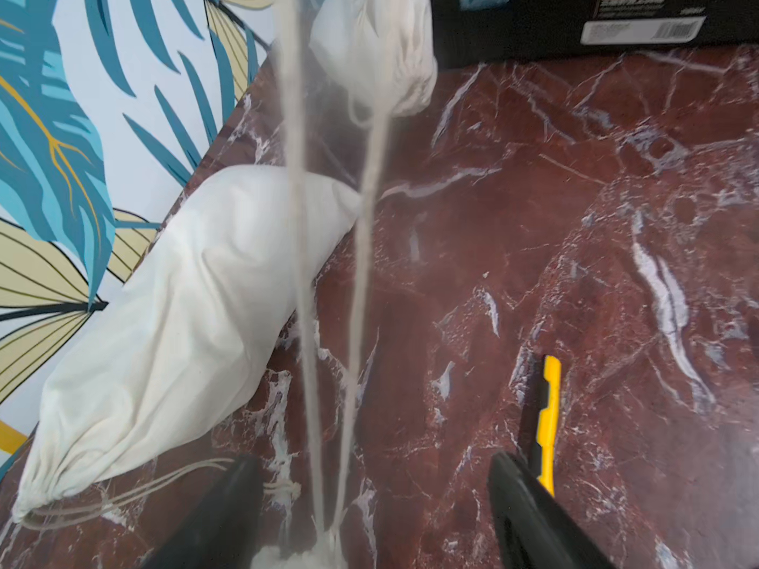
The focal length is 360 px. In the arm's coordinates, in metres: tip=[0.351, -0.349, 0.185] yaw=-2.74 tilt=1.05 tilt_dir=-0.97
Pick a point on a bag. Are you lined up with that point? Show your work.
Bag: pixel (164, 365)
Going straight down, the gripper lands at: (462, 487)
Offset right in the picture ≈ -0.162 m
Offset up in the picture ≈ 0.061 m
Picture right, in the arm's axes = (cos(yaw), sin(yaw)) = (cos(-2.74), sin(-2.74)) = (-0.920, -0.391)
Picture up, in the arm's axes = (-sin(yaw), cos(yaw)) = (0.391, -0.920)
Move = offset right × picture right + offset up × picture up = -0.162 × (-0.920, -0.391) + 0.061 × (0.391, -0.920) = (0.173, 0.007) m
New position = tip + move = (0.351, -0.349) + (0.173, 0.007) = (0.524, -0.342) m
Length of the move = √(0.173² + 0.007²) = 0.173 m
Lined up (within 0.02 m)? 0.173 ≥ 0.02, so no
